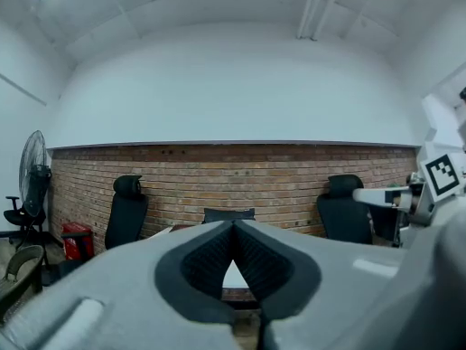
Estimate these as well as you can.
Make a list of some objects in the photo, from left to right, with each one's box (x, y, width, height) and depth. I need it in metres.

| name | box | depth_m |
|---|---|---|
| black office chair | [54, 175, 94, 106] | 0.846 |
| black office chair | [202, 208, 53, 15] | 0.751 |
| black office chair | [317, 175, 55, 69] | 0.818 |

